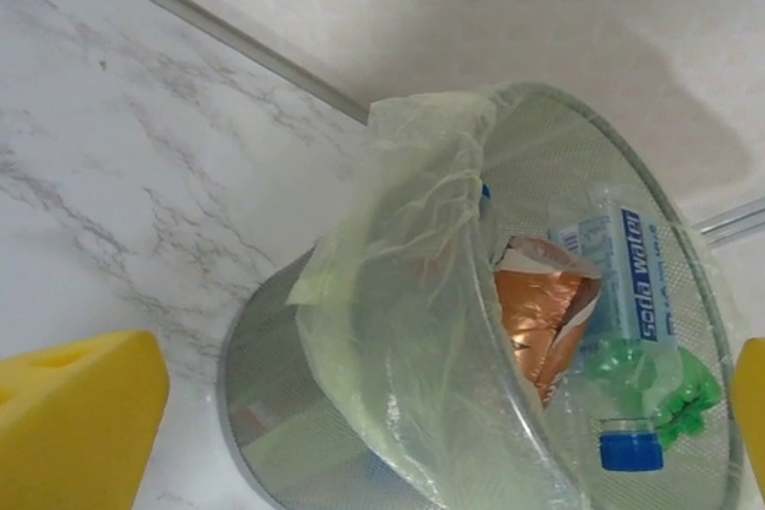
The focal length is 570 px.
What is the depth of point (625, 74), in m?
0.630
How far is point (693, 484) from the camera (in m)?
0.323
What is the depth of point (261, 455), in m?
0.378
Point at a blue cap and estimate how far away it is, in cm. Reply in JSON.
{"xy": [626, 451], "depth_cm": 30.3}
